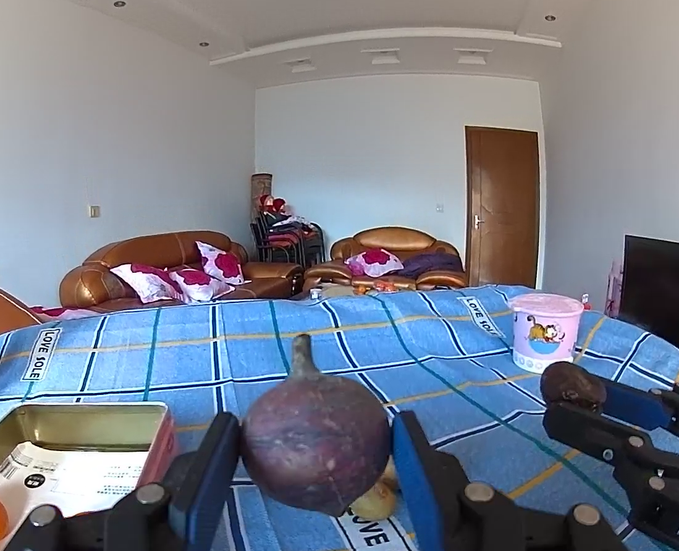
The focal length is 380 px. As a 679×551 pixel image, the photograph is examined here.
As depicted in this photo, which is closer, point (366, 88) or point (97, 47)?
point (97, 47)

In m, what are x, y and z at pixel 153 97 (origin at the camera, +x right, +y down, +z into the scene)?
(-1.634, -1.680, 2.874)

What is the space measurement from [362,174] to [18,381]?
431.3 centimetres

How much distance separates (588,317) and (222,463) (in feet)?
1.805

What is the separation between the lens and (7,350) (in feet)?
1.139

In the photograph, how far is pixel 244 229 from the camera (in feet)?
14.421

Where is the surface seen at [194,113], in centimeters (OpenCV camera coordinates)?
(-145.3, -172.6, 345.9)

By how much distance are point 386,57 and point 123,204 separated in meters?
3.079

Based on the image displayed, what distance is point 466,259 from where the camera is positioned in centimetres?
421.3

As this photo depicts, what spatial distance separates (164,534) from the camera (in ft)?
0.192

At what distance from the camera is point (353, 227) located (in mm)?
4455

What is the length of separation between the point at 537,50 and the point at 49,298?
15.700ft

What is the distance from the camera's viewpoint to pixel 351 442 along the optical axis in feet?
0.321

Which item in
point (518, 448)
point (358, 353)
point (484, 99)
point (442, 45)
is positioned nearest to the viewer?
point (518, 448)

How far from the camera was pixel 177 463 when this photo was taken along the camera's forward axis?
82 mm

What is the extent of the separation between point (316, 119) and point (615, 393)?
4757 millimetres

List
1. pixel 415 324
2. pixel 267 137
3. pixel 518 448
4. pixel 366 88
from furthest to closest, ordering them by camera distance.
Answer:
pixel 267 137, pixel 366 88, pixel 415 324, pixel 518 448

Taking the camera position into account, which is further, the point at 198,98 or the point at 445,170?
the point at 445,170

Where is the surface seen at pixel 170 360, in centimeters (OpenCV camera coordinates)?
(-19.0, 9.2, 38.8)

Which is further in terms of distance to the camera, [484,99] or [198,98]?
[484,99]

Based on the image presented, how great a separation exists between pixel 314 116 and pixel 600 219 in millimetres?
3408

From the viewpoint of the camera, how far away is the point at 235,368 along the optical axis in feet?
1.283

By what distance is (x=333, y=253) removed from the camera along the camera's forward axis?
4063 millimetres
